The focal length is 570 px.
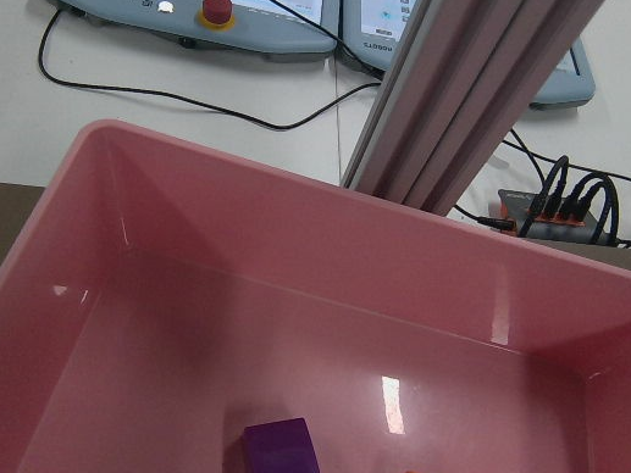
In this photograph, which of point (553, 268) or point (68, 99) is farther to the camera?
point (68, 99)

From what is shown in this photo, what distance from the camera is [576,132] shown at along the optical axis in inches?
25.59

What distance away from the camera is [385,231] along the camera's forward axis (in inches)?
11.26

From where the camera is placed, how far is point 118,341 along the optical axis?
31.2 cm

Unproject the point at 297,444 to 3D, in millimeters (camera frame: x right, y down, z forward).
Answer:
(-9, 101, 277)

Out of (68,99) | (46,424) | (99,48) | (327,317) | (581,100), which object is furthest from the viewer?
(581,100)

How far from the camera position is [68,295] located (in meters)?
0.282

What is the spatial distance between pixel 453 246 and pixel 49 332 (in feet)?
0.654

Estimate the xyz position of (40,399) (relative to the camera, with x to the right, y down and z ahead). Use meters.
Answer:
(-0.134, 0.079, 0.281)

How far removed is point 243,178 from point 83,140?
0.239 feet

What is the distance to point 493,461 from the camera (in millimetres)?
320

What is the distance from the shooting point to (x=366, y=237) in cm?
29.4

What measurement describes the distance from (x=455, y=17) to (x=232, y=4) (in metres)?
0.431

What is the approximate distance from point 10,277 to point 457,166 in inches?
8.38

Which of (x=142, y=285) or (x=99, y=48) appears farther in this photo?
(x=99, y=48)

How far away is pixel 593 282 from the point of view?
0.944 ft

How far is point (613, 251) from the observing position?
1.395ft

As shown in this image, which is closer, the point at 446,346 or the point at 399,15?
the point at 446,346

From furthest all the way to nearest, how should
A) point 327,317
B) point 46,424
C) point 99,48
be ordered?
1. point 99,48
2. point 327,317
3. point 46,424

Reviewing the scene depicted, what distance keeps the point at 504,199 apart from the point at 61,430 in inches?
16.69

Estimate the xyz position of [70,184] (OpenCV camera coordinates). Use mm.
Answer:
(-108, -23, 253)

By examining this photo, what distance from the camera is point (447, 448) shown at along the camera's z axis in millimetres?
318

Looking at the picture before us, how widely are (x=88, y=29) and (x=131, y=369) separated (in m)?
0.411
